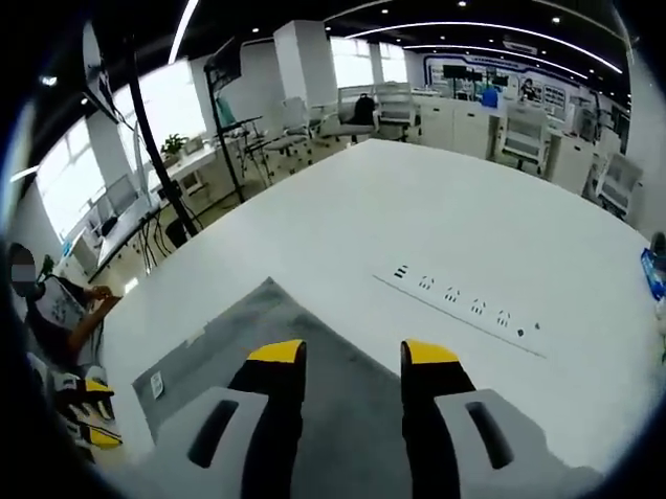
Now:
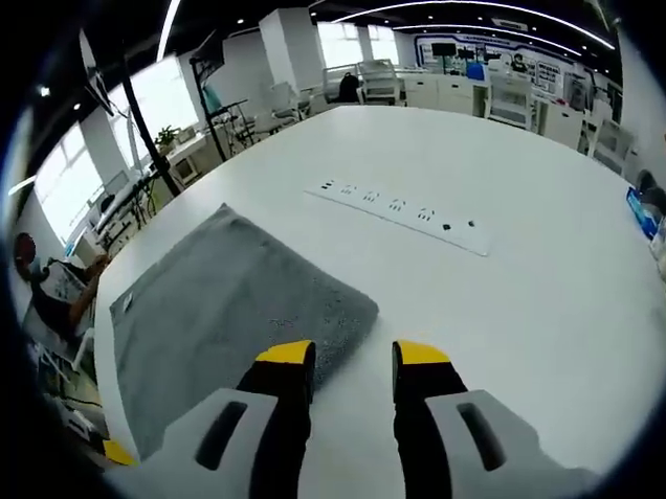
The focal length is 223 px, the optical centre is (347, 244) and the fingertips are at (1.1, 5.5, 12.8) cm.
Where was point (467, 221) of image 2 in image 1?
[533, 323]
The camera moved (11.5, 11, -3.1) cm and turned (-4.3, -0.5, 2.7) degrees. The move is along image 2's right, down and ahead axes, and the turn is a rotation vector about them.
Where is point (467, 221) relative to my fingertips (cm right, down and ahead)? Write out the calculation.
Same point in image 1: (533, 323)
Lens distortion: too large to triangulate
Depth ≈ 24.8 cm
Right of the camera ≈ 15.0 cm
Down from the camera ≈ -2.9 cm
From the fingertips = (right, down, depth) - fingertips = (15.0, -2.9, 24.8) - (1.1, 5.5, 12.8) = (13.9, -8.4, 12.0) cm
Between the fingers? no
